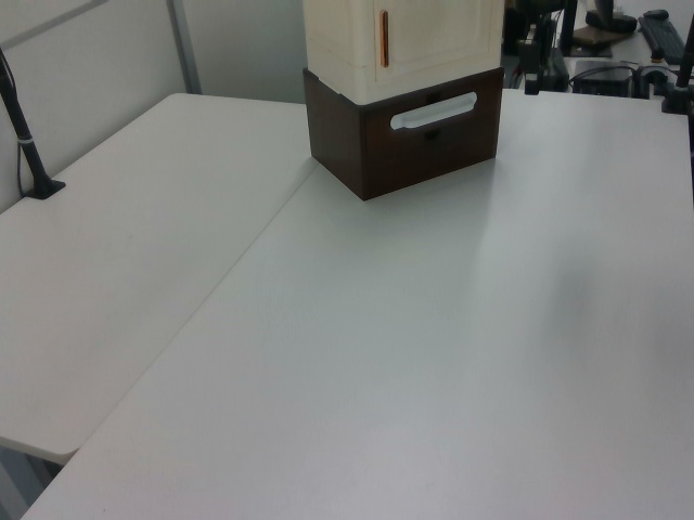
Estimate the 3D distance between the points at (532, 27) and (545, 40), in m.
0.035
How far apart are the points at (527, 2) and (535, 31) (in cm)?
4.3
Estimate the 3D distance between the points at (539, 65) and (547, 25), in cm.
5.8
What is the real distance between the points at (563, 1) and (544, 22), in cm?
3.6
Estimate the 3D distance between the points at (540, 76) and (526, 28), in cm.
7.6
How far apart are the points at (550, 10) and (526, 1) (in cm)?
3.6
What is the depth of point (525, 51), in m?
0.969
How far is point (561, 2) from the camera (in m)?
0.946
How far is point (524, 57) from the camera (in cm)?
98.1
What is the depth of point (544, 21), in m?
0.963
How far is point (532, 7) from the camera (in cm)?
95.1
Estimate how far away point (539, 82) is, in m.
1.026
